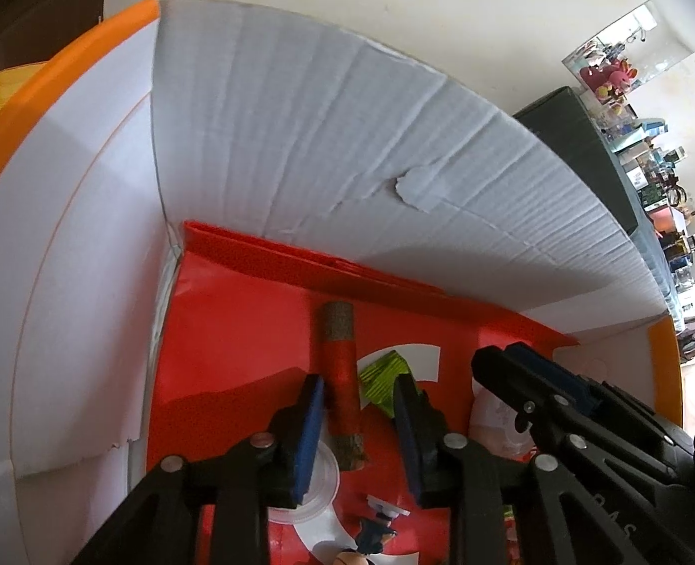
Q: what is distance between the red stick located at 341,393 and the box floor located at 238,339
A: 1.9 inches
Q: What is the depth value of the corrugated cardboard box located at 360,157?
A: 3.0 inches
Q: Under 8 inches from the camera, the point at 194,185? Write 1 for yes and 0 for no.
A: 1
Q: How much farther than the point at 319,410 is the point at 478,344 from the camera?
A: 2.6 inches
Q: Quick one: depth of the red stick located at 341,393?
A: 4.6 inches
